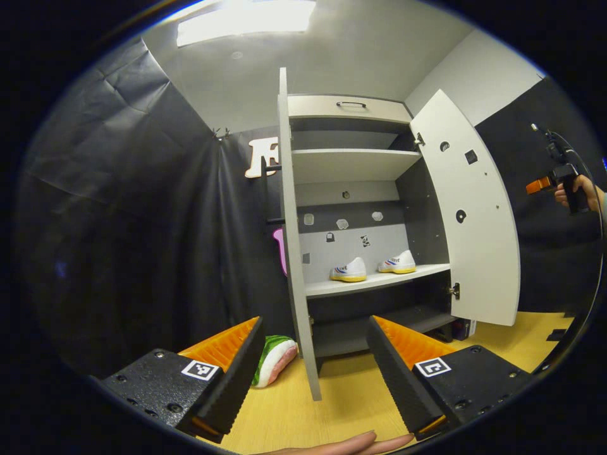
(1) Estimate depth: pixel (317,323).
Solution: Pixel (317,323) has a depth from the camera of 66.5 cm.
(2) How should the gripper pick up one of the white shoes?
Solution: Grip it gently by its sides so the soft upper isn't crushed.
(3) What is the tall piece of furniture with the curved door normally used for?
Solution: It is a cabinet, normally used for storing things such as shoes on its shelves.
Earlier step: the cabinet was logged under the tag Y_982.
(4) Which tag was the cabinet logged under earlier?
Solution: The cabinet was logged under the tag Y_982.
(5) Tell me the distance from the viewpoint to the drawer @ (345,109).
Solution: The camera depth at the drawer @ (345,109) is 61.8 cm.
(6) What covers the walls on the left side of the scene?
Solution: The walls there are covered with black sheeting.
